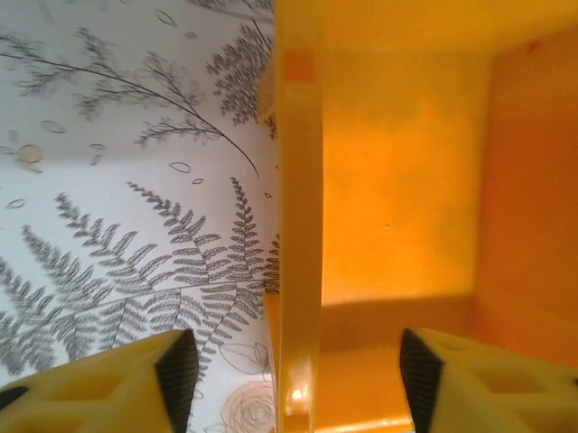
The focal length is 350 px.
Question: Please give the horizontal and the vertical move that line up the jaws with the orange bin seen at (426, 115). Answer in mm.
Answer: right: 60, up: 44

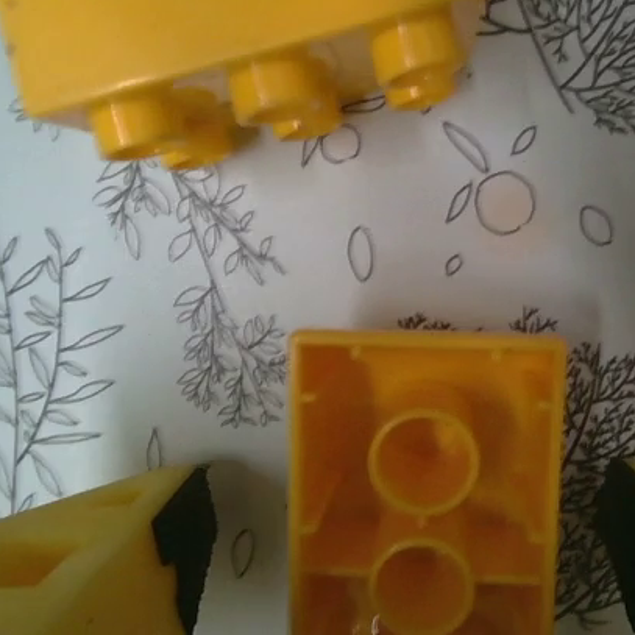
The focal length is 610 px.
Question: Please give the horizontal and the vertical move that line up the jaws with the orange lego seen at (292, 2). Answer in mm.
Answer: left: 12, up: 69

